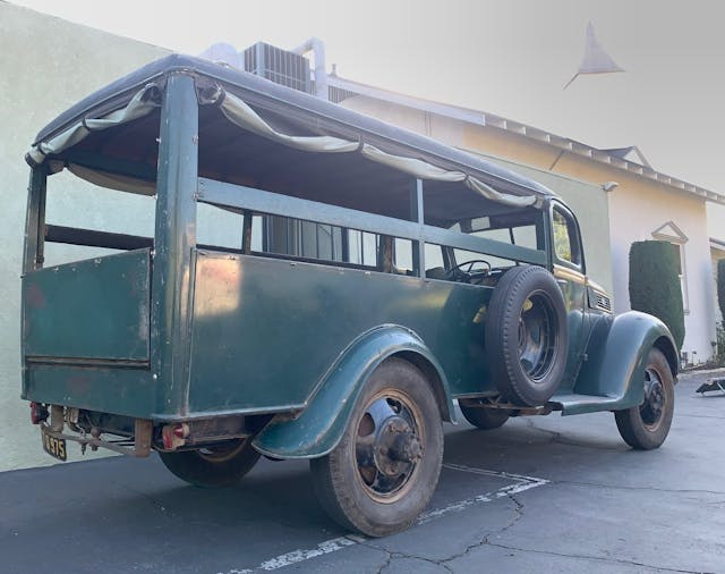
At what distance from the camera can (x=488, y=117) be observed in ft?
43.0

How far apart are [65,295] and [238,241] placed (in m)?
3.14

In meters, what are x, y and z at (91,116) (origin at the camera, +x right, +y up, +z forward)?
(-1.53, 0.96, 3.67)

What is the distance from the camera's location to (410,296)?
4.16 metres

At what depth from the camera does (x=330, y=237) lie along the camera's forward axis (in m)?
6.77

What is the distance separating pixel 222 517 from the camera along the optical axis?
4.07m

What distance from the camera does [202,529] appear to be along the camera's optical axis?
386cm

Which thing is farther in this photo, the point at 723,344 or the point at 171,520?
the point at 723,344

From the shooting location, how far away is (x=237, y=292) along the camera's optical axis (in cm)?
317

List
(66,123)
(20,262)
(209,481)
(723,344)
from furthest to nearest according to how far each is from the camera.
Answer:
1. (723,344)
2. (20,262)
3. (209,481)
4. (66,123)

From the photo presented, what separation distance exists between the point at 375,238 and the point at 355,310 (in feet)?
10.3

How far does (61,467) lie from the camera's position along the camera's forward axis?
18.5ft

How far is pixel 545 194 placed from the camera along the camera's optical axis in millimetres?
5824

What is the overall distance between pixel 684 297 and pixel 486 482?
1355 centimetres

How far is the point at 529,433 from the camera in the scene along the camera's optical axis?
7.18 meters

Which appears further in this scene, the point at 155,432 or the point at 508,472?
the point at 508,472

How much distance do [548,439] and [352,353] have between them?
3923mm

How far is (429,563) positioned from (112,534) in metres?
1.87

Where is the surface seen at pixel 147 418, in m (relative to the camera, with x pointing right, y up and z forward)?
(-0.99, -0.60, 3.00)

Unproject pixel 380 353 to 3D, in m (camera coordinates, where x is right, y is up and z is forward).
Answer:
(0.10, -0.38, 3.68)

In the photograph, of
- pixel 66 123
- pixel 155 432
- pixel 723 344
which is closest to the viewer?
pixel 155 432

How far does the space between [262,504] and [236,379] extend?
159cm

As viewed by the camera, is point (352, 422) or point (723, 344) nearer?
point (352, 422)
